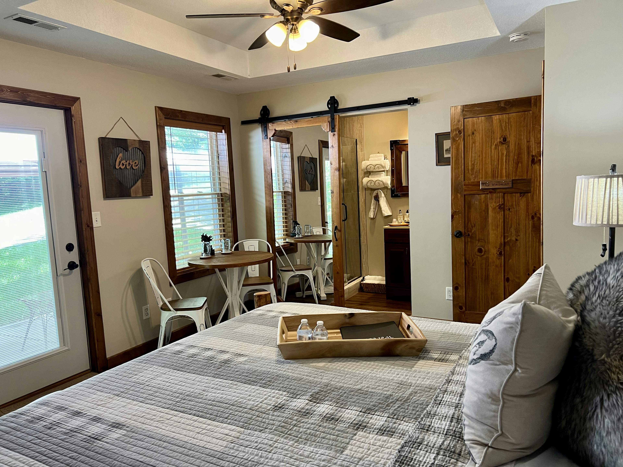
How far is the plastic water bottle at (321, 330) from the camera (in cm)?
183.0
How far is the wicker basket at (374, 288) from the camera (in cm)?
542.6
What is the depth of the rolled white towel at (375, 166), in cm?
549.6
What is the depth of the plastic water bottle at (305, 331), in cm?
182.1
